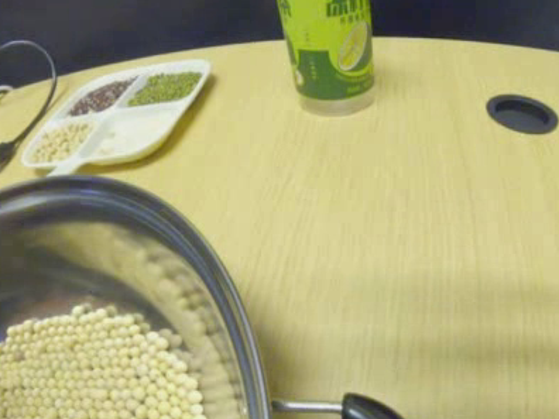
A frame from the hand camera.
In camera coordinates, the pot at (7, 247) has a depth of 207 millimeters.
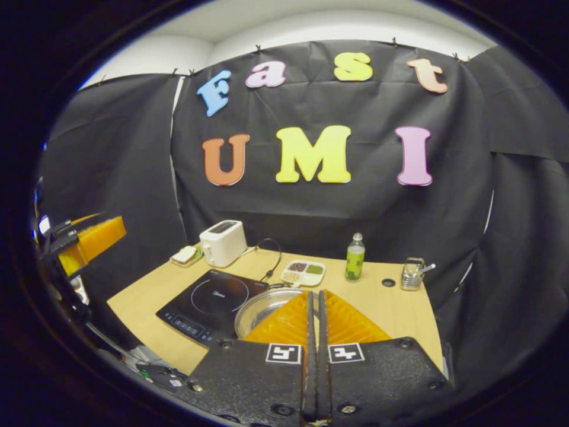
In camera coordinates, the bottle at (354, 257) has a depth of 597 millimeters.
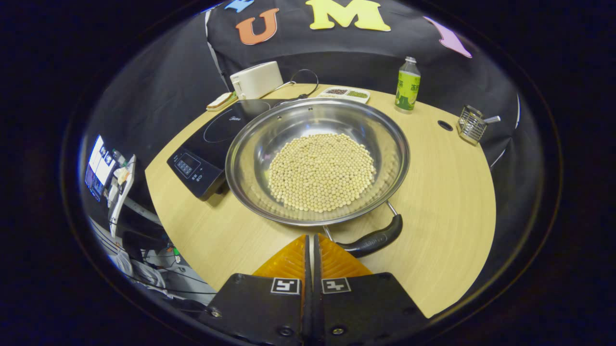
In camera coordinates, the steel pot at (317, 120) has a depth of 293 millimeters.
